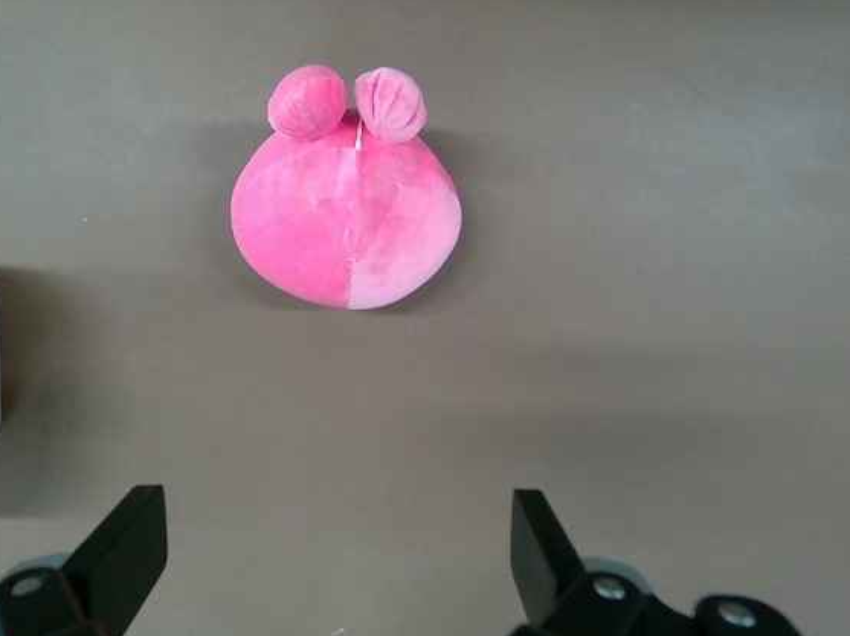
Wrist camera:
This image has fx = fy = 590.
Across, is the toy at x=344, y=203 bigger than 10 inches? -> no
